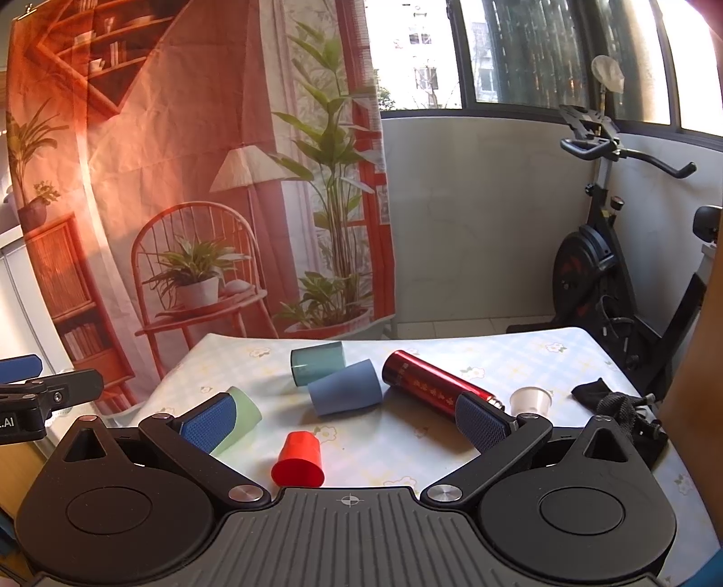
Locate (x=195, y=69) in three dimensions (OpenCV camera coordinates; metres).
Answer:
(-0.446, -0.727, 0.729)

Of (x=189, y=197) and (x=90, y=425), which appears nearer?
(x=90, y=425)

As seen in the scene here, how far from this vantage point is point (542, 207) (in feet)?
4.421

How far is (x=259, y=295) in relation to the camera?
3.691ft

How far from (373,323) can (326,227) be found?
1.458 ft

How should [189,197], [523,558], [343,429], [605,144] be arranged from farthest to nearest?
1. [189,197]
2. [605,144]
3. [343,429]
4. [523,558]

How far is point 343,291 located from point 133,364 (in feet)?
2.637

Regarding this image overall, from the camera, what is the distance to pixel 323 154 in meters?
1.026

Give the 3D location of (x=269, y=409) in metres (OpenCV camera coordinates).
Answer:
(-0.132, 0.162, 0.553)

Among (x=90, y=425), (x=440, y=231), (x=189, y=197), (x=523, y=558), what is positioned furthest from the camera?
(x=440, y=231)

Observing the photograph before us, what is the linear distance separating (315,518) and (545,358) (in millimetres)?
651

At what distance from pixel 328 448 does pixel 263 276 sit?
0.760 meters

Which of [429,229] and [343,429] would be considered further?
[429,229]

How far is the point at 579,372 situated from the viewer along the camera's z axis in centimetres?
51.4

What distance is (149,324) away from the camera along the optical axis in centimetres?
97.4

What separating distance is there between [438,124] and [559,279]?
87.2 centimetres

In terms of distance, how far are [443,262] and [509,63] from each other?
3.699 ft

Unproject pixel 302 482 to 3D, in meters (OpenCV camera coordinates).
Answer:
(-0.054, 0.210, 0.387)

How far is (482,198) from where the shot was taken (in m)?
1.387

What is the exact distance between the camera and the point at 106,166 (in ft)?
2.385

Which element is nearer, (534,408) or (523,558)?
(523,558)

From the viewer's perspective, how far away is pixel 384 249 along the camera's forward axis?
1259 mm

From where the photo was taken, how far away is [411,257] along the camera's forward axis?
1.565 meters
